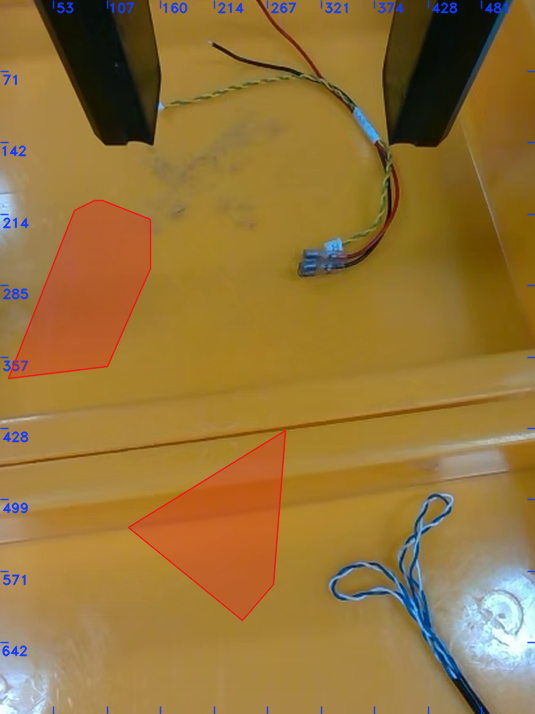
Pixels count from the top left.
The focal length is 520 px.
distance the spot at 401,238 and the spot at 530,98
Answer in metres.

0.081

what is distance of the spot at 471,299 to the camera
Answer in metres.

0.254

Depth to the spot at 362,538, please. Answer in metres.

0.212

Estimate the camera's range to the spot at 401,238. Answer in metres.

0.265

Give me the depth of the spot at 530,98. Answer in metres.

0.235

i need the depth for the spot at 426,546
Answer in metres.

0.211

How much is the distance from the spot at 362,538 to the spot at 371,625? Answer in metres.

0.034

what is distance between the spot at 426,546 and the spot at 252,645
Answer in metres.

0.081

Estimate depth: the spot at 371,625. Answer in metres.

0.200

